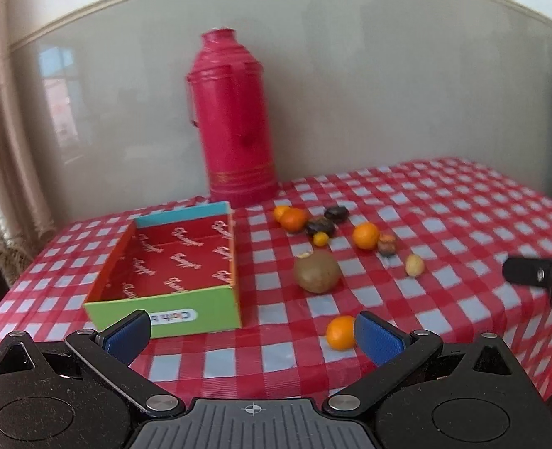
**Relative to the camera, is the box seen at (175, 267) nearer than the tall red thermos flask seen at (235, 118)? True or false?**
True

**Relative to the camera, is the surface at (447, 280) nearer than the surface at (162, 112)? True or false?**
True

**Relative to the camera, is the surface at (257, 271) nearer than the surface at (344, 72)? True or false?**
True

**Relative to the camera, is the surface at (243, 142) nearer than the surface at (411, 61)? True or false?**
True

**What's the range from the camera to the surface at (261, 34) in cm? Number only.**
61.5

**Checking: how far is the surface at (261, 34) from the box seen at (175, 267) in cm? Number only.**
54.6

